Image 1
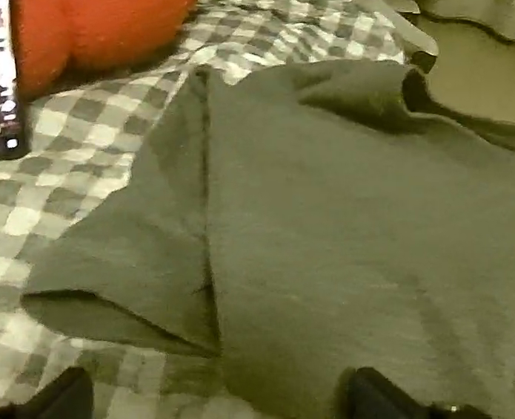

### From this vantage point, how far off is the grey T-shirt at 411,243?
~248 mm

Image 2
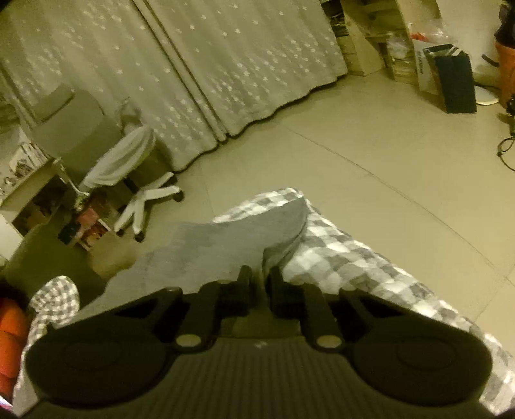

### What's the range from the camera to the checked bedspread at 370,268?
~162 mm

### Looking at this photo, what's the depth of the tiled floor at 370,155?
~855 mm

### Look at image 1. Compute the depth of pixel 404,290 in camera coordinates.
~217 mm

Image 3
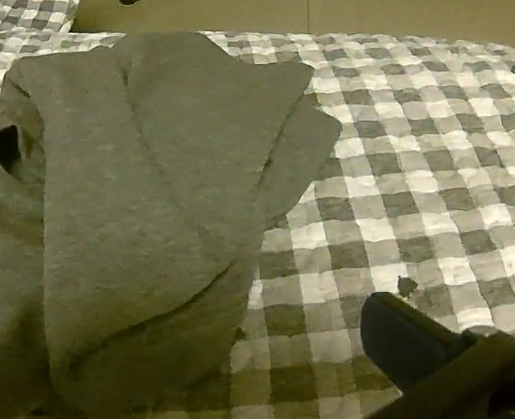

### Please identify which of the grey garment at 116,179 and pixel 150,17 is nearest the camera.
the grey garment at 116,179

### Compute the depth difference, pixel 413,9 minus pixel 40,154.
~1023 mm

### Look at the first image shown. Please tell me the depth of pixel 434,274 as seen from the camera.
~235 mm

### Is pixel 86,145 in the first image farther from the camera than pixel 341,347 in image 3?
yes

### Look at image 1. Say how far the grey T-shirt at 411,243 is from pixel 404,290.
~37 mm

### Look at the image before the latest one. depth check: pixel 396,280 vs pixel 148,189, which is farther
pixel 148,189

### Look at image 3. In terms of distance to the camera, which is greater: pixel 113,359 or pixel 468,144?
pixel 468,144

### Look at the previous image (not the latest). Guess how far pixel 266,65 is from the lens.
~1376 mm

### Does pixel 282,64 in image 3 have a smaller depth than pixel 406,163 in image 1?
no

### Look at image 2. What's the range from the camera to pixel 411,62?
~994 mm

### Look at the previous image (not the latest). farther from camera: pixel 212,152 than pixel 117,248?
yes

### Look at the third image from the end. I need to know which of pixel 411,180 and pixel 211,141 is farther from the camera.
pixel 411,180

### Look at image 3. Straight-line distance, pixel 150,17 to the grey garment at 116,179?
~1087 mm

